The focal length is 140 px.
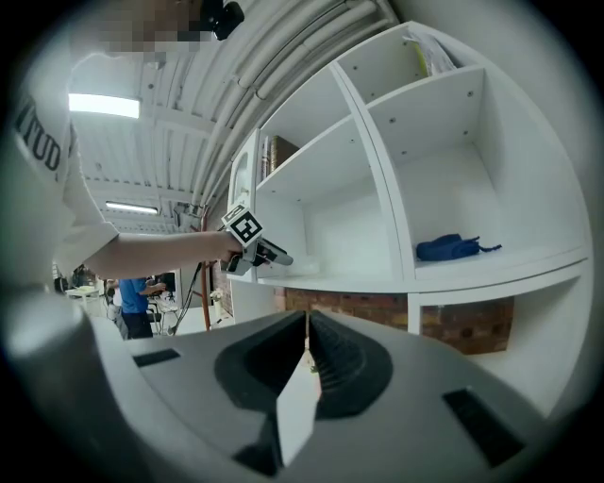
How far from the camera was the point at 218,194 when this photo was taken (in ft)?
7.367

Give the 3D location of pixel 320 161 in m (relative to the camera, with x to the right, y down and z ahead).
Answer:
(0.042, -0.216, 0.360)

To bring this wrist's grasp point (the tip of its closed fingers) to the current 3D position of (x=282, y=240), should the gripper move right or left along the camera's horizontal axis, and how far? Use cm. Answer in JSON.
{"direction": "left", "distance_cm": 7.8}

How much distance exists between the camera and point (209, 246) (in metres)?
0.296

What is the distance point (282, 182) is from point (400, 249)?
401 millimetres

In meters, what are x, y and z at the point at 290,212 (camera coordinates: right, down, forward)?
(-0.062, -0.116, 0.585)

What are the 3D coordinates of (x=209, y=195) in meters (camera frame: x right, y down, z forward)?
(-1.617, -0.755, 2.080)

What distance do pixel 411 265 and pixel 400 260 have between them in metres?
0.015

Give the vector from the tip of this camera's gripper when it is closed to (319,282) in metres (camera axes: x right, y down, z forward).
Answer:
(0.034, 0.027, 0.155)

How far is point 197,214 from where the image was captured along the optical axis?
2.784m

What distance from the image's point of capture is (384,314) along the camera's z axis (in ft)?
1.423

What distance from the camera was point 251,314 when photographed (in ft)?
2.148

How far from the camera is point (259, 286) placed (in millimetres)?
723

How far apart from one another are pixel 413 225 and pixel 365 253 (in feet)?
0.544

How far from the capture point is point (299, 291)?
29.03 inches

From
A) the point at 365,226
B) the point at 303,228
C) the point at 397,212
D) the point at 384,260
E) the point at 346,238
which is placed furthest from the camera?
the point at 303,228

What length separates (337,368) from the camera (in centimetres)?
6.7

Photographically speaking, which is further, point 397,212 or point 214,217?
point 214,217

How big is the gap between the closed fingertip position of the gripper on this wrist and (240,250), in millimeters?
275

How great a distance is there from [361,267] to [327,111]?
0.612 m

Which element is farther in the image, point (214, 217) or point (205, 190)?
point (214, 217)

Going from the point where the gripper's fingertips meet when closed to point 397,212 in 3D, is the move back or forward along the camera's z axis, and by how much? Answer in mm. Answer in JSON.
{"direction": "forward", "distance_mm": 66}

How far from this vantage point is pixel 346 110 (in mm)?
445

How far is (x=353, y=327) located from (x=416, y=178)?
0.446 metres

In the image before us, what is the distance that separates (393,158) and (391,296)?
0.439 meters

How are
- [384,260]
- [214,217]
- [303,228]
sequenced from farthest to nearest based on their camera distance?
[214,217] > [303,228] > [384,260]

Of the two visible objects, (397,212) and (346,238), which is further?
(346,238)
